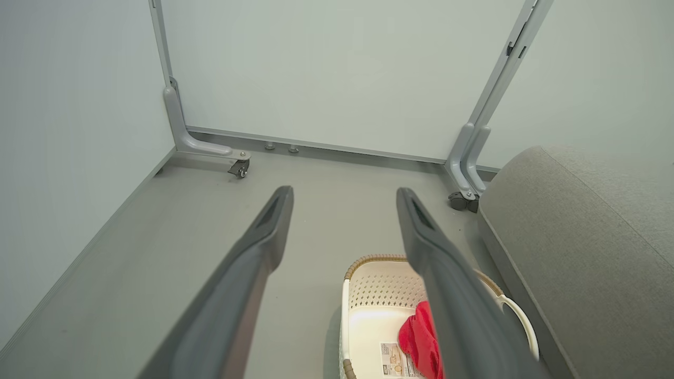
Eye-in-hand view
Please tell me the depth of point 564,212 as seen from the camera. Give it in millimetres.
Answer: roughly 476 millimetres
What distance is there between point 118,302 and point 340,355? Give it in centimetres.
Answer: roughly 45.7 centimetres
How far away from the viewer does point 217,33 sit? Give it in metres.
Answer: roughly 0.700 metres
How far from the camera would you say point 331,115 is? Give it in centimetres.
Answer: roughly 86.3 centimetres
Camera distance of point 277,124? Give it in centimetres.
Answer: roughly 87.5 centimetres
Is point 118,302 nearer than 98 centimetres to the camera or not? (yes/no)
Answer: yes
